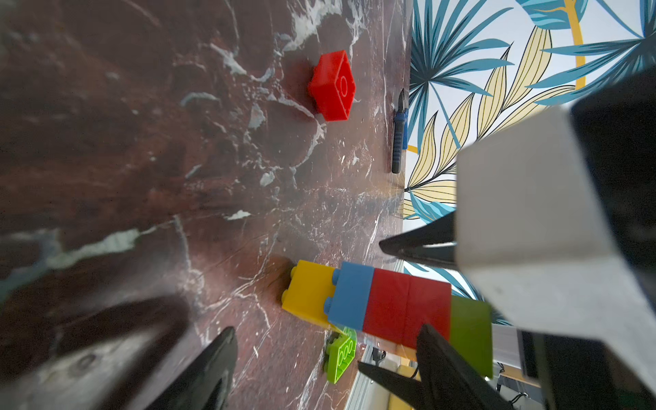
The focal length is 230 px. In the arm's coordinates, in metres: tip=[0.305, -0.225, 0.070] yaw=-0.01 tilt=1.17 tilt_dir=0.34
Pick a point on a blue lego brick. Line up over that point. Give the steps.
Blue lego brick: at (344, 308)
Where the gripper would land: (231, 303)
Offset right in the picture ≈ 0.027 m
Offset up in the picture ≈ -0.004 m
Picture right, in the arm's axes = (cos(yaw), sin(yaw)) = (cos(-0.01), sin(-0.01)) = (1.000, -0.010)
Picture up, in the arm's axes = (-sin(yaw), cos(yaw)) = (0.010, 1.000)
Move = offset right * picture right + offset up * picture up = 0.027 * (1.000, -0.010) + (-0.004) * (0.010, 1.000) = (0.027, -0.004) m
Target = tip + move = (0.305, -0.225) + (0.027, -0.004) = (0.332, -0.229) m
Distance to move = sqrt(0.027^2 + (-0.004)^2) = 0.027 m
Lined up before the move (within 0.02 m)? 0.027 >= 0.02, so no
